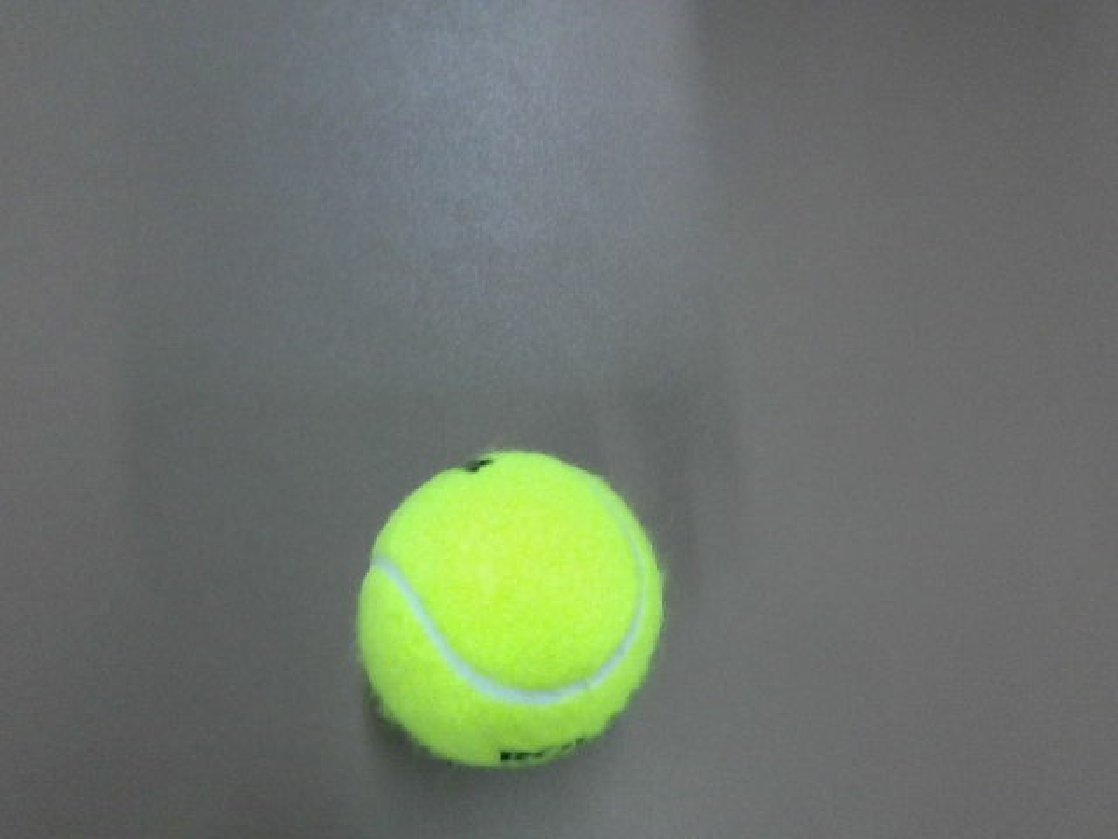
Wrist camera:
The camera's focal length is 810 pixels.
Give me the width of the ball at (x=510, y=605), please. (Unit: millimeters)
64 mm
Quick one: depth of the ball at (x=510, y=605) (millimeters)?
153 mm
